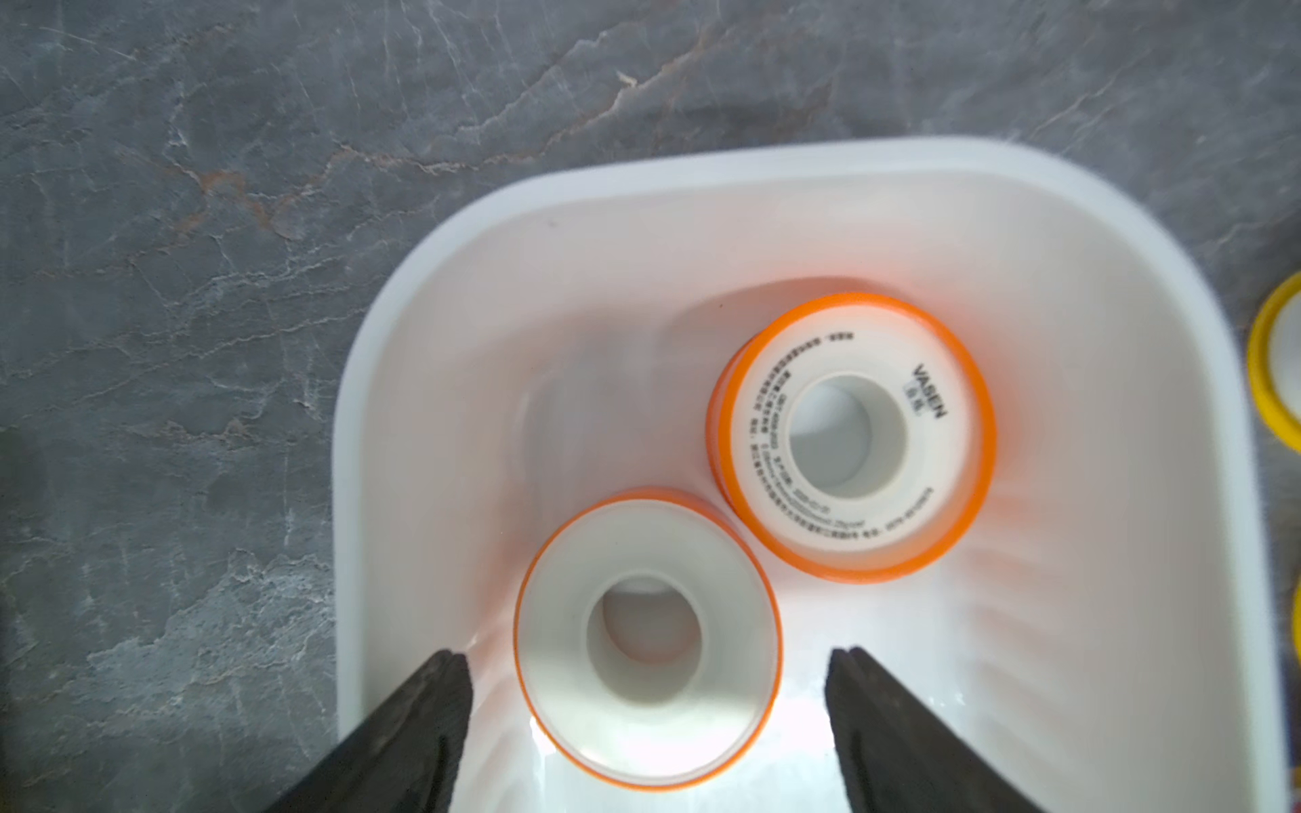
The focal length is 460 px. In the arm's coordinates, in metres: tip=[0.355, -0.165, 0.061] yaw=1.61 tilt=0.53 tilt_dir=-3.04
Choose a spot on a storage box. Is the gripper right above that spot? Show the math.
Storage box: pixel (703, 176)
Where the gripper would land: (650, 609)
Gap right in the image: about 0.013 m
Gap up in the image: about 0.092 m
Image right, in the arm's axes = (cos(yaw), sin(yaw)) = (cos(1.61), sin(1.61)) = (-0.039, 0.999)
Image up, in the arm's axes = (-sin(yaw), cos(yaw)) = (-0.999, -0.039)
Move = gap right * image right + gap up * image up = 0.013 * (-0.039, 0.999) + 0.092 * (-0.999, -0.039) = (-0.092, 0.009) m
Goal = tip + move = (0.355, -0.165) + (-0.092, 0.009) = (0.263, -0.156) m
Length of the move = sqrt((-0.092)^2 + 0.009^2) = 0.092 m
Lined up (within 0.02 m)? 0.092 >= 0.02, so no
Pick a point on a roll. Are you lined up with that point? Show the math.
Roll: pixel (645, 549)
Where the gripper would land: (650, 609)
Gap right in the image: about 0.000 m
Gap up in the image: about 0.018 m
Image right, in the arm's axes = (cos(yaw), sin(yaw)) = (cos(1.61), sin(1.61)) = (-0.039, 0.999)
Image up, in the arm's axes = (-sin(yaw), cos(yaw)) = (-0.999, -0.039)
Move = gap right * image right + gap up * image up = 0.000 * (-0.039, 0.999) + 0.018 * (-0.999, -0.039) = (-0.018, -0.001) m
Goal = tip + move = (0.355, -0.165) + (-0.018, -0.001) = (0.337, -0.166) m
Length of the move = sqrt((-0.018)^2 + (-0.001)^2) = 0.018 m
Lined up (within 0.02 m)? 0.018 < 0.02, so yes
